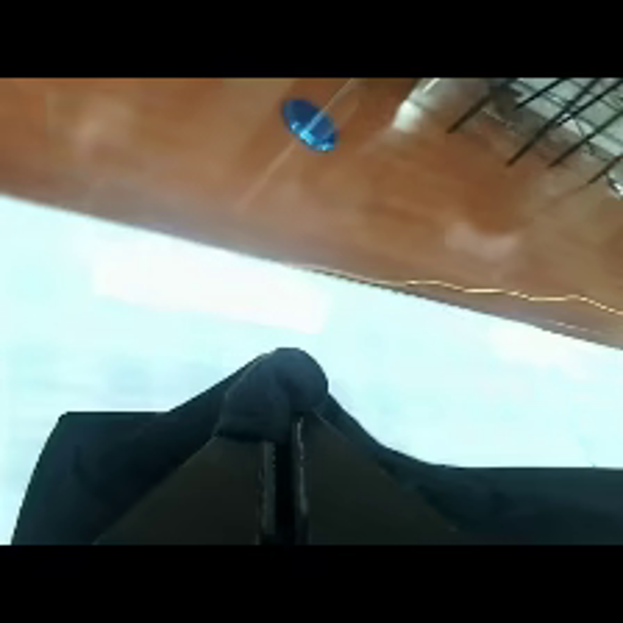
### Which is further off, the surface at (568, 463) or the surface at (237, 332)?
The surface at (568, 463)

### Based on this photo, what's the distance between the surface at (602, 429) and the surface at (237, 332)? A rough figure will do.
0.61 metres

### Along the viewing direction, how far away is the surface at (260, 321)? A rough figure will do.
0.68 metres

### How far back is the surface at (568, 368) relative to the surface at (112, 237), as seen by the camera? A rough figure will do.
0.38 metres

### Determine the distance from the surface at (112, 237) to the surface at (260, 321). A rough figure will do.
0.16 metres

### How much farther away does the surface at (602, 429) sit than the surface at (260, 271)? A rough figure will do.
0.26 metres

